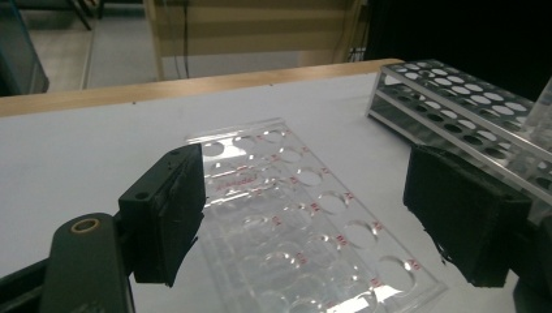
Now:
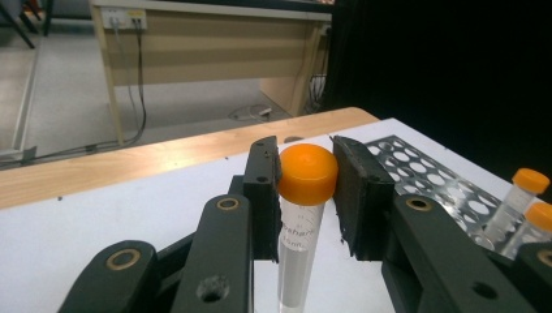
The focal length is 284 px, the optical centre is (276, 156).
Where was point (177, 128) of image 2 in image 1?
hidden
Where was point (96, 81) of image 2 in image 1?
[144, 58]
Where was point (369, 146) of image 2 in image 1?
[407, 65]
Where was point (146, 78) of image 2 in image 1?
[191, 49]
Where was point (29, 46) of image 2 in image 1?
[86, 28]
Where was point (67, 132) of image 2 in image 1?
hidden
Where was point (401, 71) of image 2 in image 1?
[447, 35]
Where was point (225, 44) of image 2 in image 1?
[265, 16]
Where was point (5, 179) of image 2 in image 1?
[90, 93]
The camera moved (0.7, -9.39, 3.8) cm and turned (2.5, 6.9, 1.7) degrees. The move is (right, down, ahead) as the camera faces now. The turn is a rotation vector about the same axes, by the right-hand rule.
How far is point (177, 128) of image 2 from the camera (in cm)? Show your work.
Match in image 1: hidden, so can't triangulate
Depth ≈ 168.3 cm
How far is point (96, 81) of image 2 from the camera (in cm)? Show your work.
Match in image 1: (144, 58)
Lens distortion: small
Without the rotation = (144, 58) rotated by (-2.5, -6.9, -1.7) degrees = (99, 70)
Parallax in y = 70 - 81 = -11 px
Pixels from centre = 70 - 156 = -86 px
Depth = (focal length * move down - pixels from centre * move ahead) / parallax = (284 * (-9.39) - (-86) * 3.8) / (-11) = (-2666.76 - (-326.8)) / (-11) = -2339.96 / (-11) = 212.7 cm
